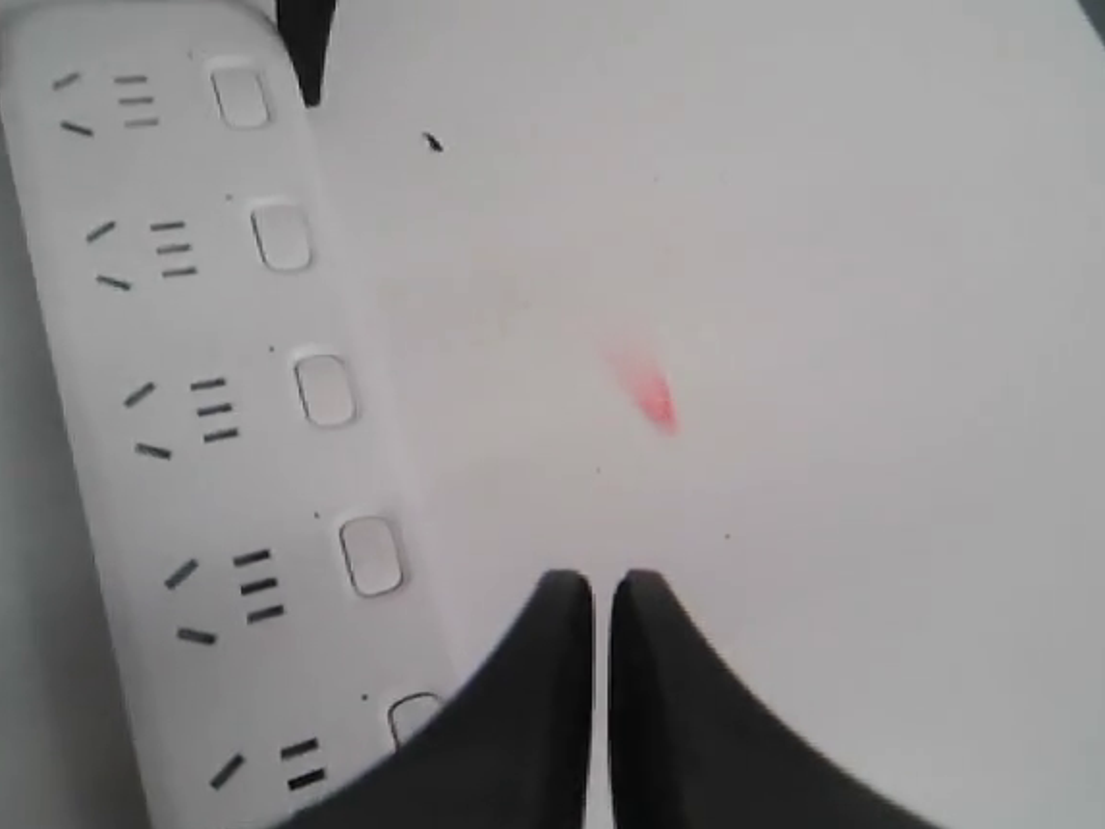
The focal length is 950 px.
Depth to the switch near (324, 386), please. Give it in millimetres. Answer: 230 millimetres.
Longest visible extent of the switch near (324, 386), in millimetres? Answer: 18 millimetres.
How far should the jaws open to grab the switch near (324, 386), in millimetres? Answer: 13 millimetres.
